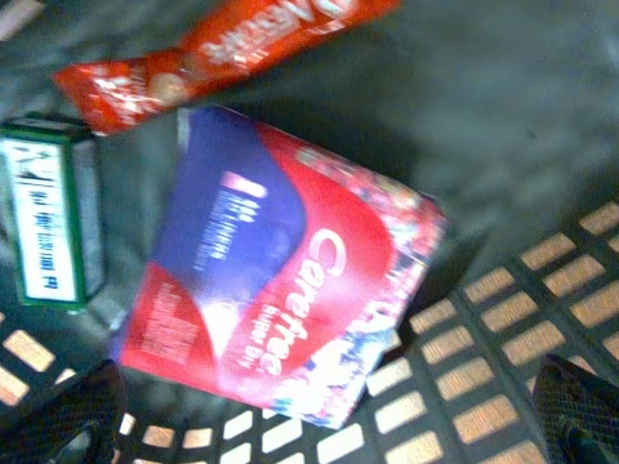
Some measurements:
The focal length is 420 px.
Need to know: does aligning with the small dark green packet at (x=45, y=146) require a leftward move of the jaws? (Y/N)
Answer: Y
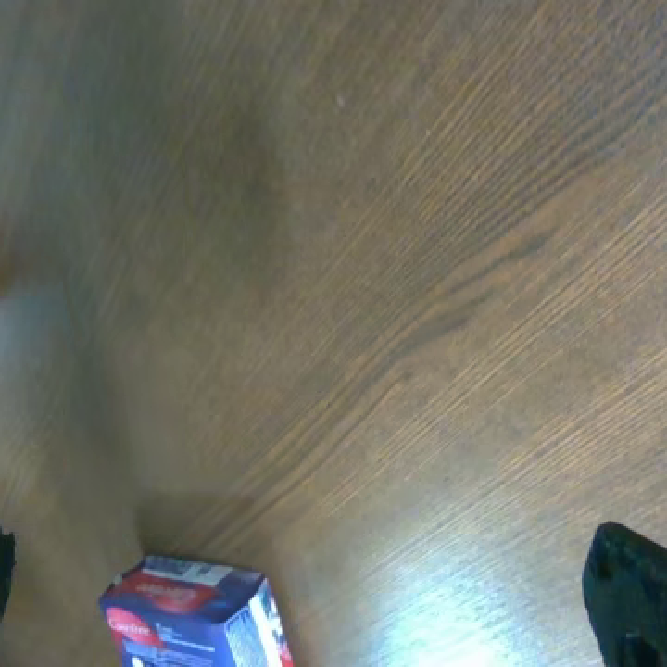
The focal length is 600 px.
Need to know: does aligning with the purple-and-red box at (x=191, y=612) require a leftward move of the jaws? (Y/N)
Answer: Y
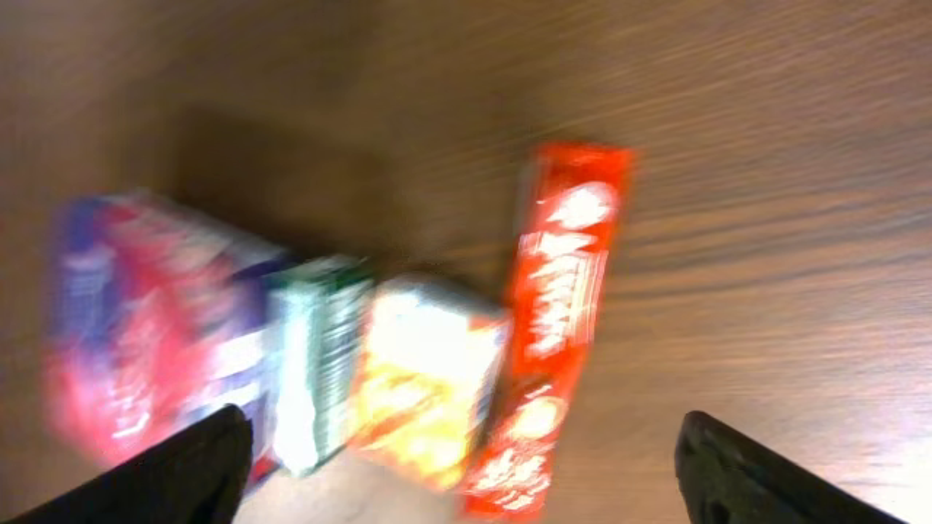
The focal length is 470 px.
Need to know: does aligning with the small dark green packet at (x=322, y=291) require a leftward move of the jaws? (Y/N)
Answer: Y
